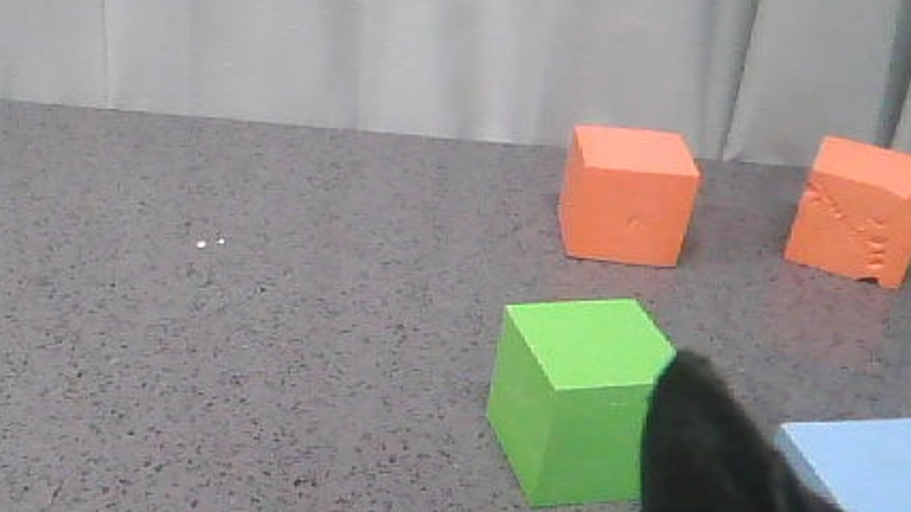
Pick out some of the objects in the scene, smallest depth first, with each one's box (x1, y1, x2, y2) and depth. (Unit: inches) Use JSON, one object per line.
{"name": "green cube", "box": [489, 299, 674, 506], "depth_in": 16.1}
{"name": "orange cube", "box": [559, 126, 700, 267], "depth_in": 23.1}

